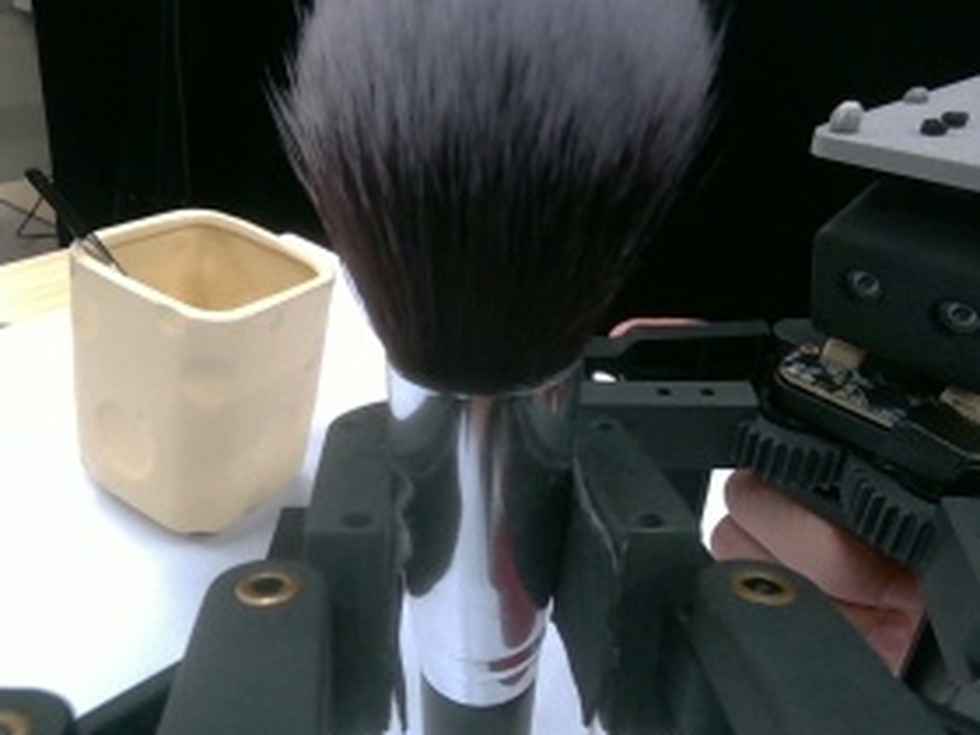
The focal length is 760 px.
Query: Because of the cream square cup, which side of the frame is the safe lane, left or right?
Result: Right
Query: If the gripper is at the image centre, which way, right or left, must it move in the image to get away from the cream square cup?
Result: Right
